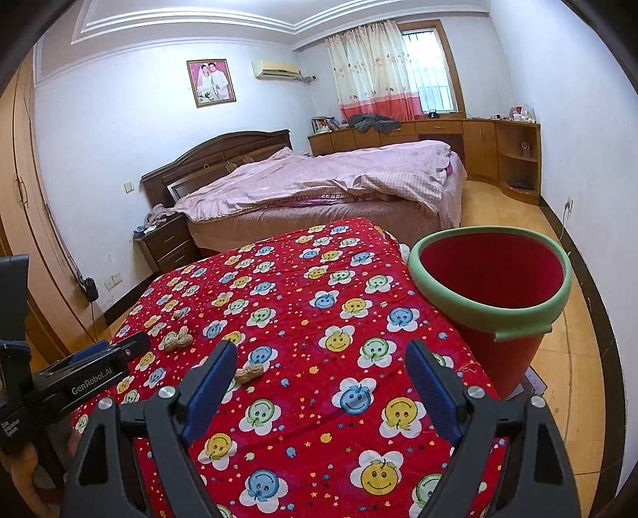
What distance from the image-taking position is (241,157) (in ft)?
8.055

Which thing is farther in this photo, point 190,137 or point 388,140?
point 388,140

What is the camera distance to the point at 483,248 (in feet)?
1.193

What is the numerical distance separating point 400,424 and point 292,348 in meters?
0.142

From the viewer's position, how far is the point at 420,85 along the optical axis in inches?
96.83

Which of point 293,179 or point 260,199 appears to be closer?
point 260,199

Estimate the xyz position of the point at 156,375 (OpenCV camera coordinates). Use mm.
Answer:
(-220, 133, 255)

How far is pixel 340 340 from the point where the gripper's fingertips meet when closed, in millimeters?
127

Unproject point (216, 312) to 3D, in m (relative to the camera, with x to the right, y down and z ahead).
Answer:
(-0.159, 0.054, 0.351)

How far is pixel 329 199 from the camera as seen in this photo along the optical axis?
1.064 meters

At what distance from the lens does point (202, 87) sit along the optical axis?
1.867 meters

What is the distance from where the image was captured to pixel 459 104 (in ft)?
7.499

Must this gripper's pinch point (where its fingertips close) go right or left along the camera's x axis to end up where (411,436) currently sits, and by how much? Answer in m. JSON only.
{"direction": "right", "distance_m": 0.067}

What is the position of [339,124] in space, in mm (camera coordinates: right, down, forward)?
(303, -2427, 3346)

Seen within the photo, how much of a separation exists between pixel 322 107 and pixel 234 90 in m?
1.662

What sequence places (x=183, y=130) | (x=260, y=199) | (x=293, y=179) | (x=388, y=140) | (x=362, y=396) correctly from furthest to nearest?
(x=388, y=140), (x=183, y=130), (x=293, y=179), (x=260, y=199), (x=362, y=396)

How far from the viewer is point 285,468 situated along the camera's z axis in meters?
0.145

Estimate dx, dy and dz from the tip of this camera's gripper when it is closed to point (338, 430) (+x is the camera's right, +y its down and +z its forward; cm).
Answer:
(1.4, 8.5, 3.8)

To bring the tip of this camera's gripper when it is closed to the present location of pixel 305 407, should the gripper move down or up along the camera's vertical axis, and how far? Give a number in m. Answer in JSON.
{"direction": "down", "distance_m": 0.077}

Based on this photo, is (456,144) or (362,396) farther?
(456,144)

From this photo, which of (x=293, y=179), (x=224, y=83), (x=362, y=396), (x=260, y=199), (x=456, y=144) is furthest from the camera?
(x=456, y=144)

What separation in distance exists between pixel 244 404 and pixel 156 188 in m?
2.325

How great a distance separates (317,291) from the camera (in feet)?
1.101

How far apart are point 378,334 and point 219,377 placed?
0.611 ft

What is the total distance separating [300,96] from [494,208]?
128.24 inches

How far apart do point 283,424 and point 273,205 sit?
1220 millimetres

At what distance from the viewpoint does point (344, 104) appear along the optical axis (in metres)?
3.081
